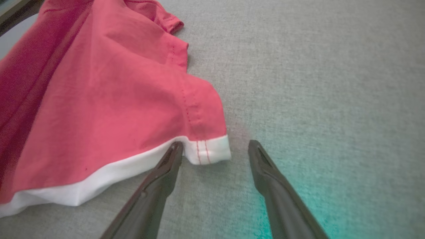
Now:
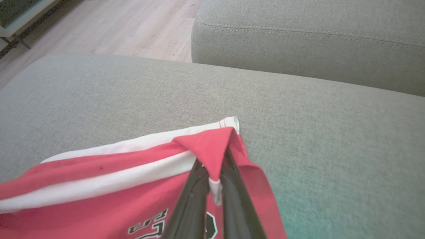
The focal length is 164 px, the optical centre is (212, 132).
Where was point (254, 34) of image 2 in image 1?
out of view
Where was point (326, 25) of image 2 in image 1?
out of view
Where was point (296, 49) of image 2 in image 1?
out of view
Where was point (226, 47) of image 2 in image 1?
out of view
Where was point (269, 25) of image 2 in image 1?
out of view
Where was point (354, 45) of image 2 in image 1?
out of view
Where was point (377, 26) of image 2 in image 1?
out of view
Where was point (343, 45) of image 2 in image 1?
out of view
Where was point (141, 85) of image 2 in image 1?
out of view
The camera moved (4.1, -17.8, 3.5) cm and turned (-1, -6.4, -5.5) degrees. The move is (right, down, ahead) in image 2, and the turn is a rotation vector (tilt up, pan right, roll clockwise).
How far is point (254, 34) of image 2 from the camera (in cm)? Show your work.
Same point in image 1: out of view, so can't triangulate
Depth: about 32.8 cm
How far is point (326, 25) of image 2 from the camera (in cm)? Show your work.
Same point in image 1: out of view, so can't triangulate
Depth: about 27.7 cm
